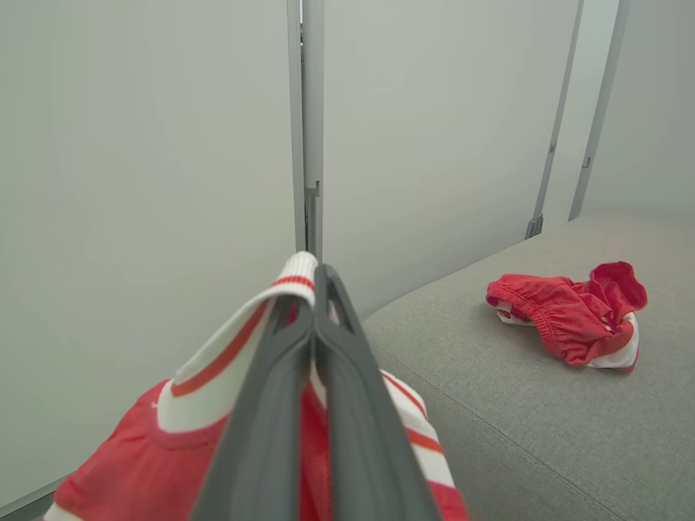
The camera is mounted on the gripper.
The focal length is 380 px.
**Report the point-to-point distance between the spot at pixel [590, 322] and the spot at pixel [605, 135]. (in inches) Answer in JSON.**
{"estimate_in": 47.0}

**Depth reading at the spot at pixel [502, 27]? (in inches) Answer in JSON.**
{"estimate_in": 38.3}

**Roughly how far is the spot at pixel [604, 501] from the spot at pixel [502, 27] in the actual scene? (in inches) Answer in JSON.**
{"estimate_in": 41.6}

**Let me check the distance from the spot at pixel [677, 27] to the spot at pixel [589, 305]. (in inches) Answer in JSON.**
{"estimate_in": 45.9}

